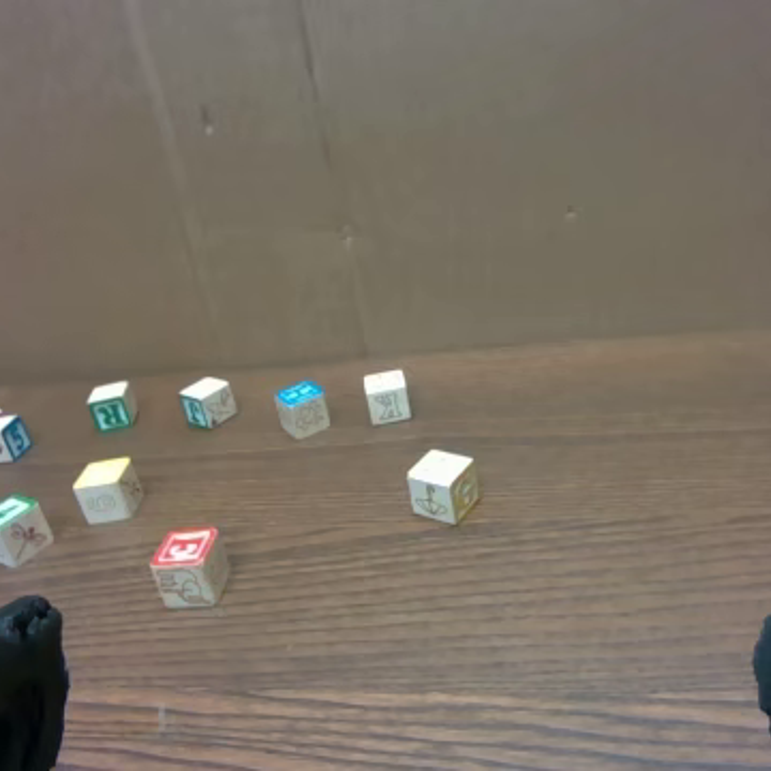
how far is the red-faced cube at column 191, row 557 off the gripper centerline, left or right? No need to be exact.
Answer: left 126 mm
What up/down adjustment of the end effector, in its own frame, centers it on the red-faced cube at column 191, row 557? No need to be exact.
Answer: down 166 mm
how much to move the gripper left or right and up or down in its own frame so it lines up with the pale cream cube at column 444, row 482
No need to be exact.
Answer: right 8 mm and down 145 mm
